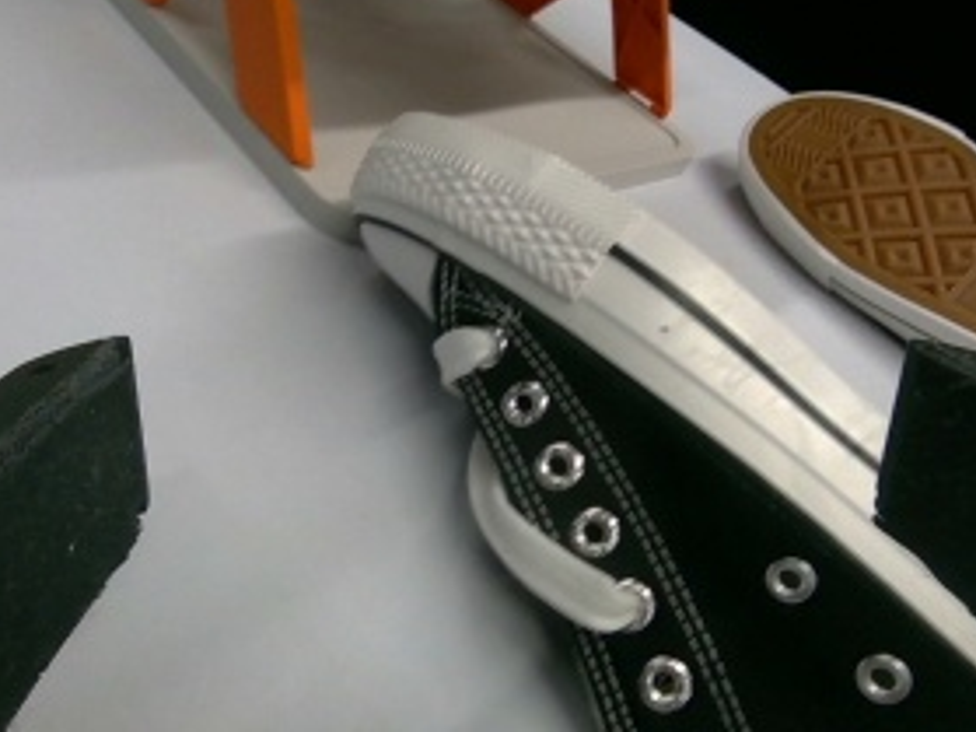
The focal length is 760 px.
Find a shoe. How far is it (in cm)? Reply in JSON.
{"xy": [676, 443], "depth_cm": 14.8}
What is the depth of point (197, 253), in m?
0.222
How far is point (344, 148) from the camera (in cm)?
27.7
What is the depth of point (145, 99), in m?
0.271
